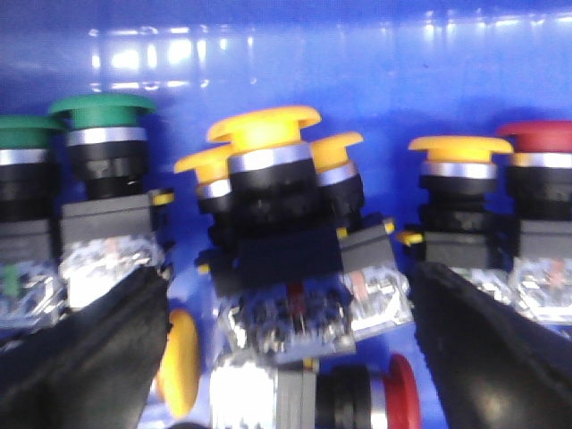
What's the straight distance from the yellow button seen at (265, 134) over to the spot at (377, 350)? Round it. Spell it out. Eleven centimetres
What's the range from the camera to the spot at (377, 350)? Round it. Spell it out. Nineteen centimetres
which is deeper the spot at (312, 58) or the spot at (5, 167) The spot at (312, 58)
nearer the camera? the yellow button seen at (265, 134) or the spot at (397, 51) The yellow button seen at (265, 134)
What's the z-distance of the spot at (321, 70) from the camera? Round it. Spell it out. Twenty centimetres
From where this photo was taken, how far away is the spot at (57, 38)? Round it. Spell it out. Nineteen centimetres
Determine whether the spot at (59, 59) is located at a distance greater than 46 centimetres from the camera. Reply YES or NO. NO
